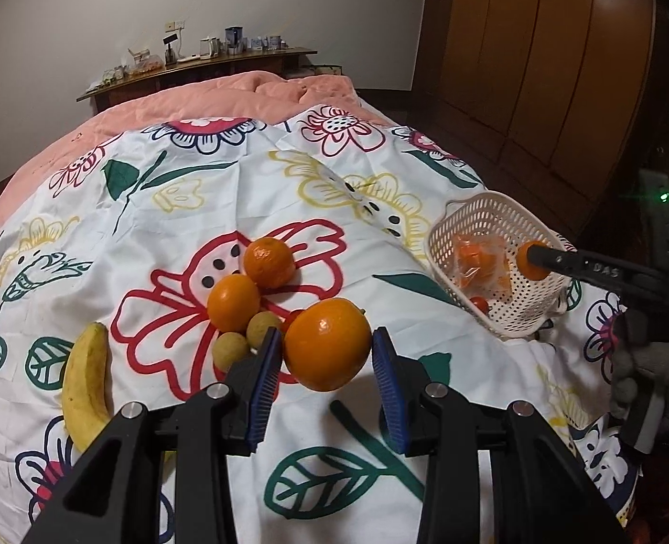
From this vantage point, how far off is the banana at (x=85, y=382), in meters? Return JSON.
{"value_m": 0.12}

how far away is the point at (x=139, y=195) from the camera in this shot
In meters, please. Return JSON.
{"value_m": 0.29}

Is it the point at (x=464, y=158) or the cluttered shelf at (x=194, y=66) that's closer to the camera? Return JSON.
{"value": "cluttered shelf at (x=194, y=66)"}

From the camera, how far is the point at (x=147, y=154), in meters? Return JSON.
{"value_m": 0.38}

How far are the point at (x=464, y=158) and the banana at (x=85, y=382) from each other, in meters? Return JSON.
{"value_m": 2.45}

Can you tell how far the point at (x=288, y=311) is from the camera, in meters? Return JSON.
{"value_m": 0.21}

